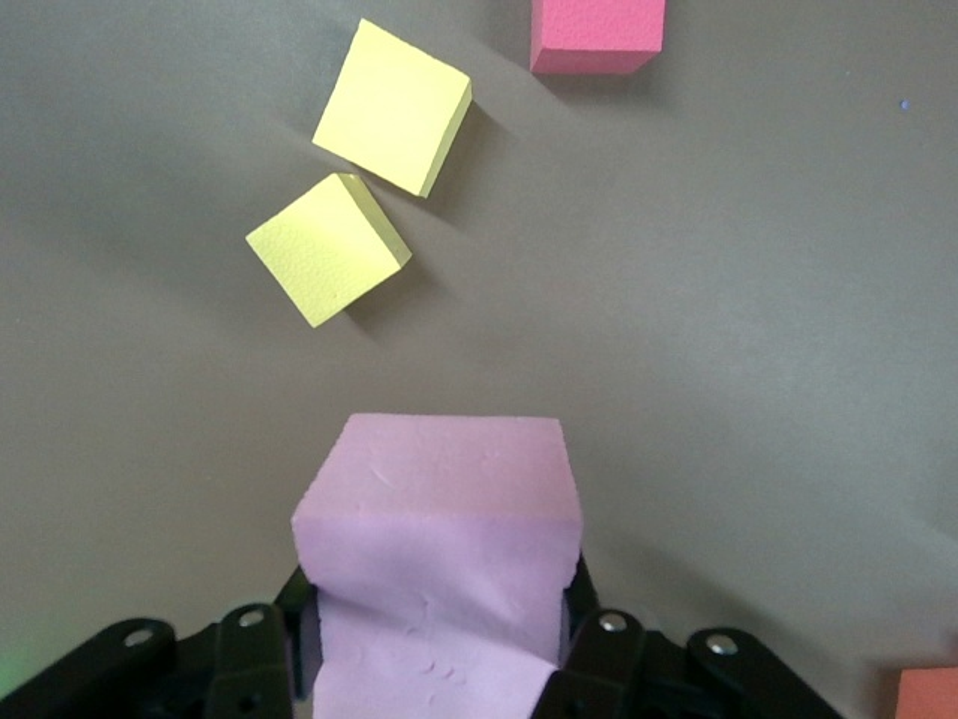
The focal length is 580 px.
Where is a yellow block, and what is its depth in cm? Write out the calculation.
Pixel: (397, 105)
Endpoints: (364, 167), (421, 53)
Size in the image = √((421 − 364)² + (167 − 53)²) = 127 px
True size ≈ 6.2 cm
Depth = focal length × true size / size in the image = 580 × 6.2 / 127 = 28.3 cm
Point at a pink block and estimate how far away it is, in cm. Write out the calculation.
Pixel: (437, 525)
Endpoints: (303, 566), (574, 566)
Size in the image = 574 − 303 = 271 px
True size ≈ 5.9 cm
Depth = focal length × true size / size in the image = 580 × 5.9 / 271 = 12.6 cm
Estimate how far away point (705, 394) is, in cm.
39.5
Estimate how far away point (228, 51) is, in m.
0.337
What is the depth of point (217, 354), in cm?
38.6
